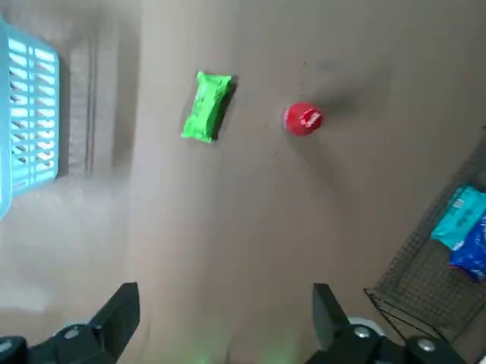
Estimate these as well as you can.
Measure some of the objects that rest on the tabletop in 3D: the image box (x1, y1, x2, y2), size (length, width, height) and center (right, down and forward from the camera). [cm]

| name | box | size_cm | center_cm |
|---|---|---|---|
| red soda can | [284, 102, 324, 136] | [4.3, 4.0, 18.4] | [8.3, -10.0, 46.2] |
| green snack packet | [181, 71, 232, 143] | [12.6, 6.0, 3.7] | [-6.6, -13.5, 53.5] |

